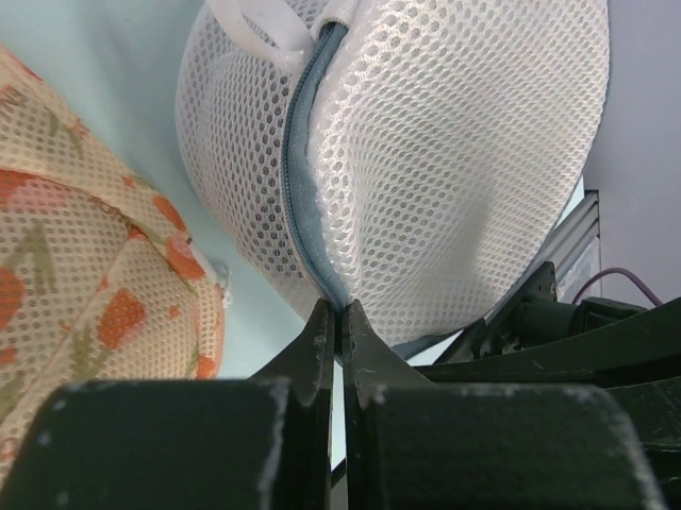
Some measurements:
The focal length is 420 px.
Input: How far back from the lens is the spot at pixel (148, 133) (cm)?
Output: Estimated at 19.3 centimetres.
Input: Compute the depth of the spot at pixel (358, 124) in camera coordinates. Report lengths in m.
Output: About 0.116 metres.
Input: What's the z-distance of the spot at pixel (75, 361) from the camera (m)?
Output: 0.139 metres or so.
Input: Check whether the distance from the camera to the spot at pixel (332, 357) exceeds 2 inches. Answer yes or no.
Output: Yes.
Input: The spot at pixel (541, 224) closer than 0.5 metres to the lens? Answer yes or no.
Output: Yes.
